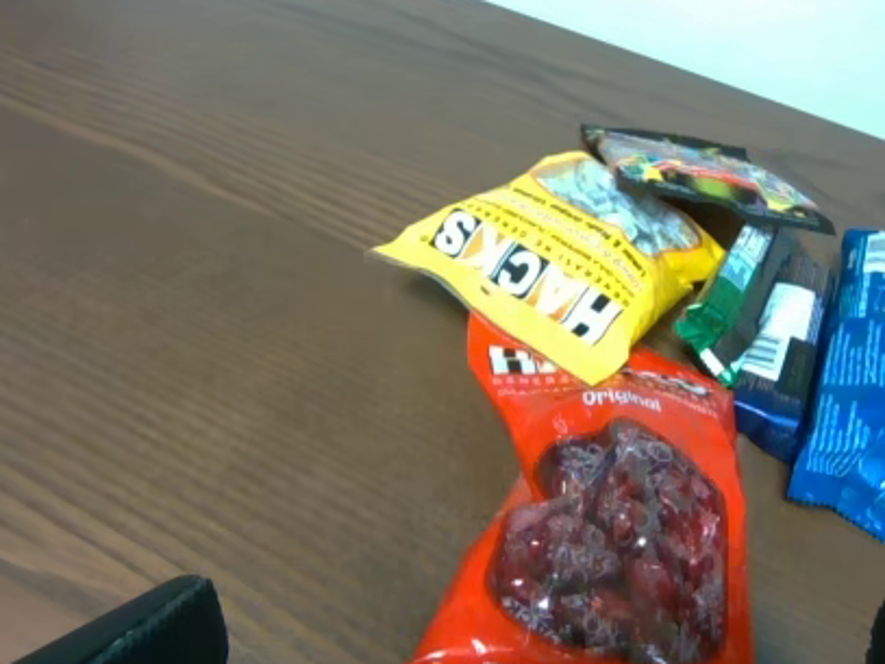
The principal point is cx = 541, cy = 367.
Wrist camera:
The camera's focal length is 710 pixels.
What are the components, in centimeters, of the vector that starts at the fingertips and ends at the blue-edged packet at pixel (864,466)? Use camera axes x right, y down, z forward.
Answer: 12.6, 0.5, 17.9
